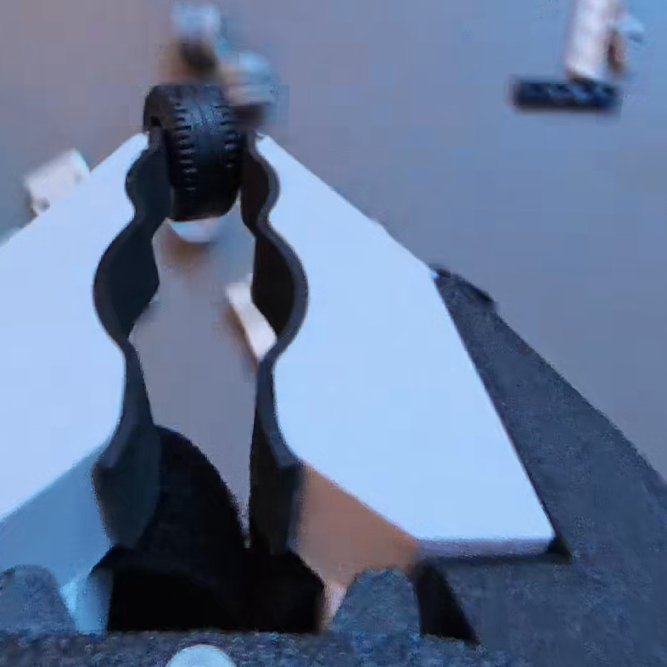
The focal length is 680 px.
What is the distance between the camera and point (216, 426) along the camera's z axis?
242 millimetres

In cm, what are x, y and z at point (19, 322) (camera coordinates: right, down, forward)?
(-4.1, -0.1, 8.3)

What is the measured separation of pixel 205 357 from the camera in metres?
0.239

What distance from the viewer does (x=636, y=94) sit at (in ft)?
0.776

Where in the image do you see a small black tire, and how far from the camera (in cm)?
[198,155], 13.1 cm

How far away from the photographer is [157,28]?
0.225m

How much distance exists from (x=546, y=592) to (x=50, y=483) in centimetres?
4.6

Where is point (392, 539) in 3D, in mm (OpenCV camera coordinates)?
(5, 19, 71)

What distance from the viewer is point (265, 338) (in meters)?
0.232

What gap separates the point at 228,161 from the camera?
13.6 centimetres

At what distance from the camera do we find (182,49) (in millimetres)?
216

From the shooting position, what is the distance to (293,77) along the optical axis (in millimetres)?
230
